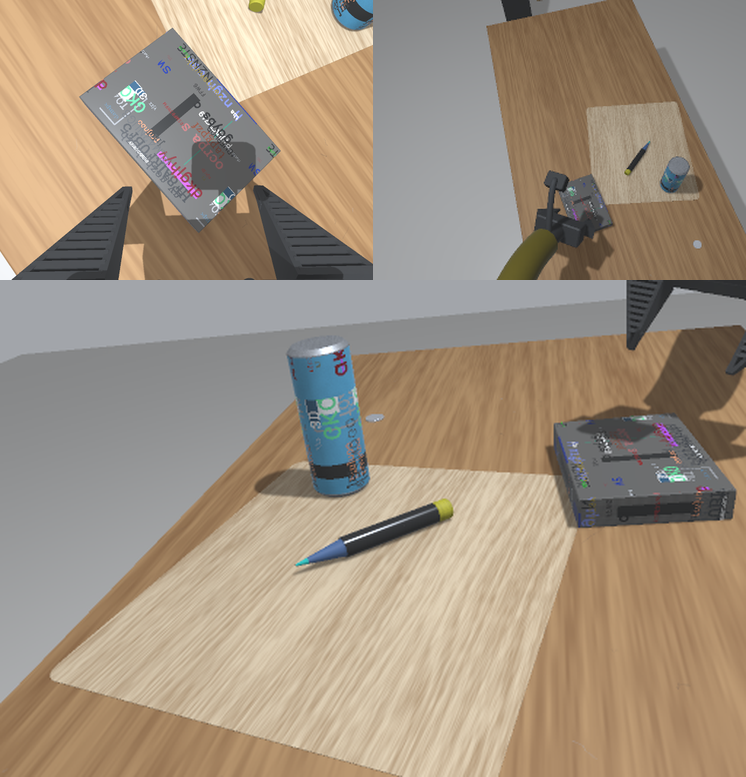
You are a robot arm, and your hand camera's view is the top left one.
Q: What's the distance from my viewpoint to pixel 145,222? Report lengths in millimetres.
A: 240 mm
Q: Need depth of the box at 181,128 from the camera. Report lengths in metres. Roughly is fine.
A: 0.23 m
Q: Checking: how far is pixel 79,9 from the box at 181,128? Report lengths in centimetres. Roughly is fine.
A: 16 cm
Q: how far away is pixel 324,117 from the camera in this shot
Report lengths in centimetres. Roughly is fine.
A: 29 cm
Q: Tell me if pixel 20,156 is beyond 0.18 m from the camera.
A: Yes
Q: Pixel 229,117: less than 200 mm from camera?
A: No
